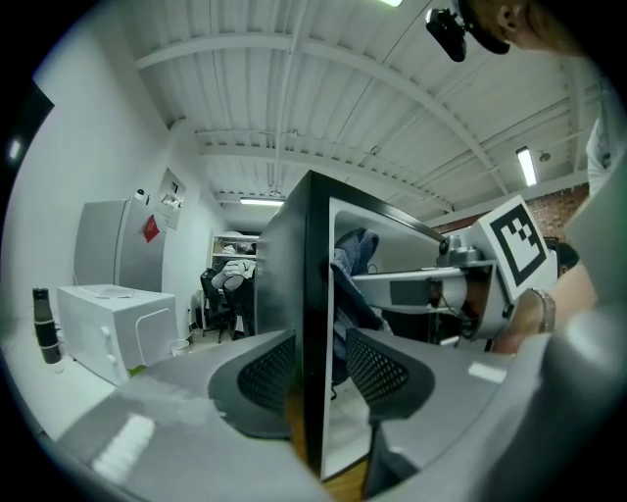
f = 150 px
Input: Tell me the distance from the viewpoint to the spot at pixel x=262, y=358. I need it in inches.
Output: 2.5 inches from the camera.
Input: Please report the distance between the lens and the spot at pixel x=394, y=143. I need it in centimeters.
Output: I'd estimate 168.6 centimeters.
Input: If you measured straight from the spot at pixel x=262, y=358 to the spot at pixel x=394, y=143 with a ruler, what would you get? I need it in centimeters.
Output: I get 255.4 centimeters.
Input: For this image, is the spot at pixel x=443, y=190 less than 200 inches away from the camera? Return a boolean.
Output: True
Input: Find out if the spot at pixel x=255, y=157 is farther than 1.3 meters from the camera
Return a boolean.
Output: True
